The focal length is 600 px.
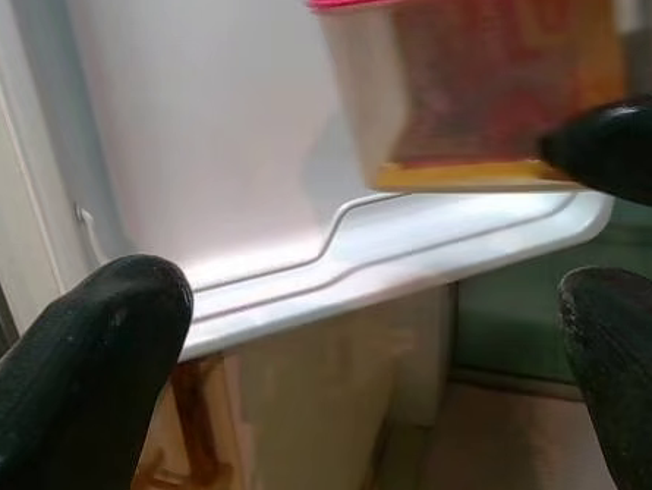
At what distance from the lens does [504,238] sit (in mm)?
341

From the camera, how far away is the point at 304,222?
33.5 cm

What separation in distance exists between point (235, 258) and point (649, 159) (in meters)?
0.235

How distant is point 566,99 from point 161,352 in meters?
0.108

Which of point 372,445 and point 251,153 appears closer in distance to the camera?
point 251,153

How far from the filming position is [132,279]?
0.277ft

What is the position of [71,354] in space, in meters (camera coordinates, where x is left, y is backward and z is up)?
(0.029, -0.068, -0.012)

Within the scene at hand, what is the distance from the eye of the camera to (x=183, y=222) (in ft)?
1.017

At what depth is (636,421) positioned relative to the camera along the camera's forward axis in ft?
0.247

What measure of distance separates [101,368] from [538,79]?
115 mm

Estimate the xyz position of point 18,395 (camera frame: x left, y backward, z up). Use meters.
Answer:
(0.032, -0.062, -0.016)

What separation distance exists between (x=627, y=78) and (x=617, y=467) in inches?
3.40

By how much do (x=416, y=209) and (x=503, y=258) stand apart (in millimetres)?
58

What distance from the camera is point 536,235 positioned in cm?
34.4

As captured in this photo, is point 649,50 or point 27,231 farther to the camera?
point 27,231

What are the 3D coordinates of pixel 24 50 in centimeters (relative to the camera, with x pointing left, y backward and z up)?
(12.2, -23.8, 7.9)

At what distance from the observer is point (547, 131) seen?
0.146 metres

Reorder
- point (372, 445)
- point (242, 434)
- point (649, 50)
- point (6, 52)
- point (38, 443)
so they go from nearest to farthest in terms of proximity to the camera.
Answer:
1. point (38, 443)
2. point (649, 50)
3. point (6, 52)
4. point (242, 434)
5. point (372, 445)

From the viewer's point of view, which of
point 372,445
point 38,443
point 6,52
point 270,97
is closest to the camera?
point 38,443

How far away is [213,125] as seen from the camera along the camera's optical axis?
292mm

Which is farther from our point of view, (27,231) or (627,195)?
(27,231)

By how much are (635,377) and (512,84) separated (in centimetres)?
8.7

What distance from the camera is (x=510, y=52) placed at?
0.137 metres
